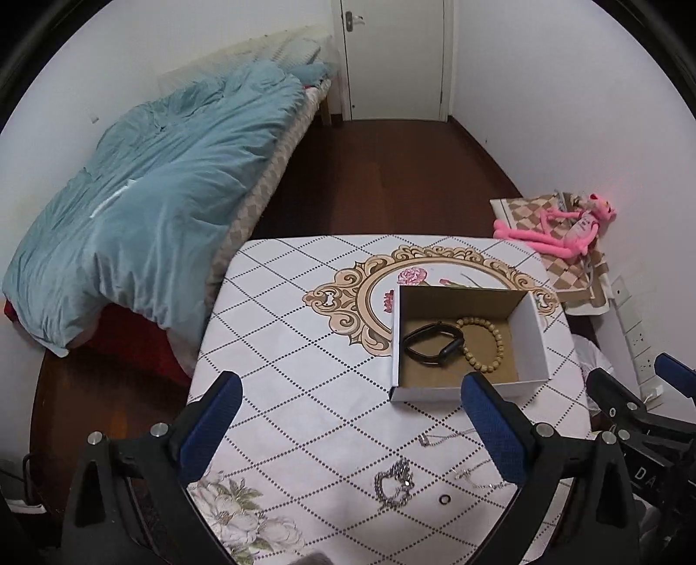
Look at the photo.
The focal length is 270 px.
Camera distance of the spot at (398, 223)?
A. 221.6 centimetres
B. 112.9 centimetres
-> B. 112.9 centimetres
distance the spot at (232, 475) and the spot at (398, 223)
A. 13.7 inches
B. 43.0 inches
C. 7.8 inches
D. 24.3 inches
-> B. 43.0 inches
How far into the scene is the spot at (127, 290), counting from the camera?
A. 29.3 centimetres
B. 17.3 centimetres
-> A. 29.3 centimetres
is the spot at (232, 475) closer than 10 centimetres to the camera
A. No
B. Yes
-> A. No
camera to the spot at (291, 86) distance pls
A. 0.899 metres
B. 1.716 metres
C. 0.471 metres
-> A. 0.899 metres
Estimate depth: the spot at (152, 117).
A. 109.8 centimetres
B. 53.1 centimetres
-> A. 109.8 centimetres
